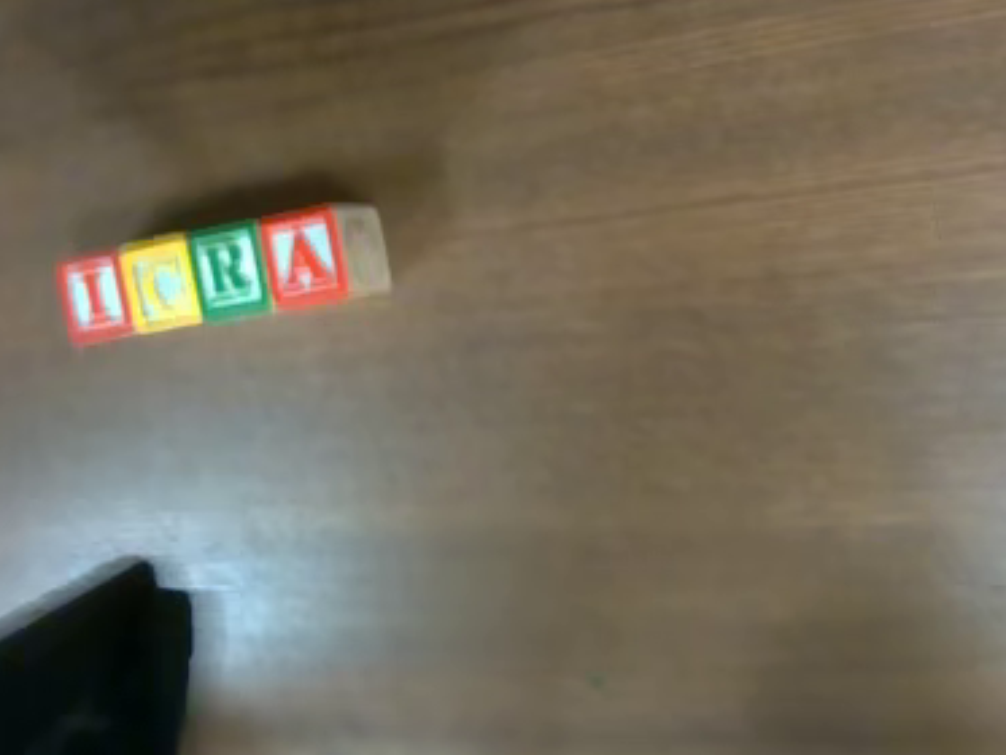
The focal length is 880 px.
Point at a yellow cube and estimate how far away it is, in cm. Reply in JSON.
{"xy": [157, 268], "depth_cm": 31.1}
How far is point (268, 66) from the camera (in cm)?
32.5
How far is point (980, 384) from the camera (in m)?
0.269
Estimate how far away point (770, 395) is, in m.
0.287
